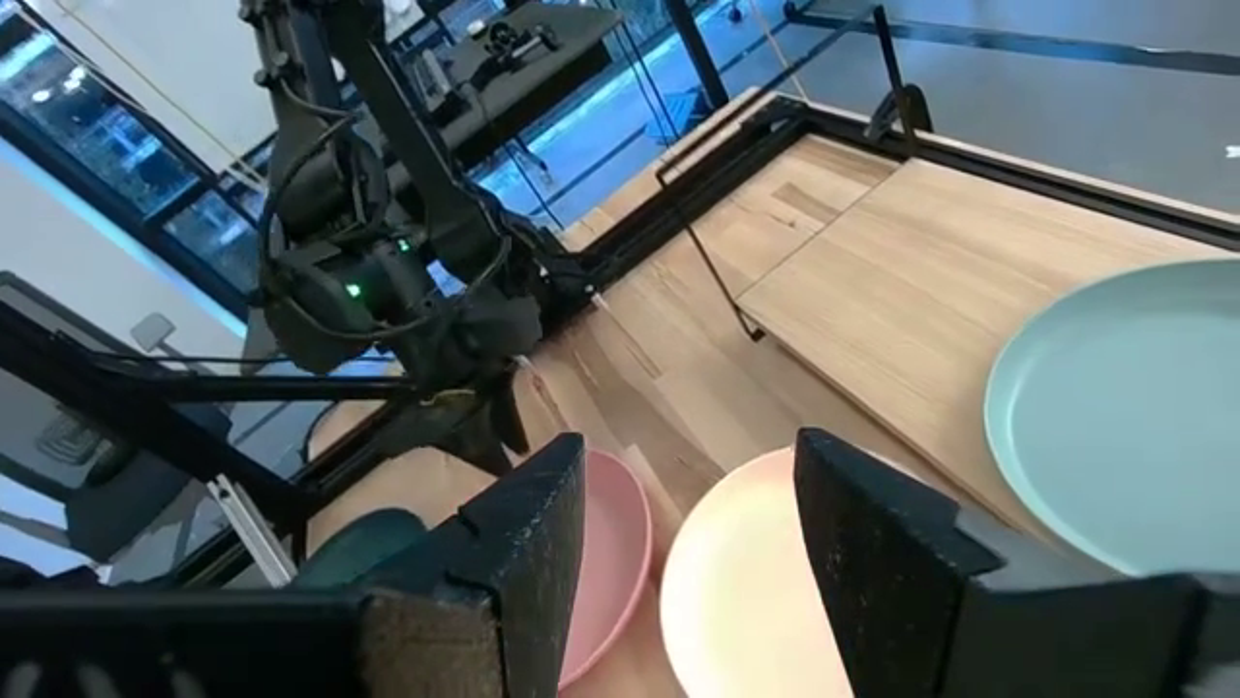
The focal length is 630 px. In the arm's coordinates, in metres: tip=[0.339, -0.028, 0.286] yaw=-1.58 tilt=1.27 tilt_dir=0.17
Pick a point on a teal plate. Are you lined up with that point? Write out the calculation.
Teal plate: at (1124, 406)
Where the gripper would land if it went straight down: below the picture
Error right in the picture ≈ 0.132 m
Error up in the picture ≈ 0.142 m
Picture right, in the arm's axes = (cos(yaw), sin(yaw)) = (cos(-1.58), sin(-1.58)) = (-0.009, -1.000)
Picture up, in the arm's axes = (-sin(yaw), cos(yaw)) = (1.000, -0.009)
Move = error right × picture right + error up × picture up = 0.132 × (-0.009, -1.000) + 0.142 × (1.000, -0.009) = (0.141, -0.133) m
Goal = tip + move = (0.339, -0.028) + (0.141, -0.133) = (0.480, -0.161) m
Distance to move = √(0.141² + (-0.133)²) = 0.194 m
Lined up (within 0.02 m)? 0.194 ≥ 0.02, so no
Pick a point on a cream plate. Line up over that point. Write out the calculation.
Cream plate: at (756, 571)
Where the gripper would land if it went straight down: below the picture
Error right in the picture ≈ -0.082 m
Error up in the picture ≈ 0.146 m
Picture right, in the arm's axes = (cos(yaw), sin(yaw)) = (cos(-1.58), sin(-1.58)) = (-0.009, -1.000)
Picture up, in the arm's axes = (-sin(yaw), cos(yaw)) = (1.000, -0.009)
Move = error right × picture right + error up × picture up = -0.082 × (-0.009, -1.000) + 0.146 × (1.000, -0.009) = (0.147, 0.081) m
Goal = tip + move = (0.339, -0.028) + (0.147, 0.081) = (0.486, 0.053) m
Distance to move = √(0.147² + 0.081²) = 0.168 m
Lined up already (within 0.02 m)? 0.168 ≥ 0.02, so no
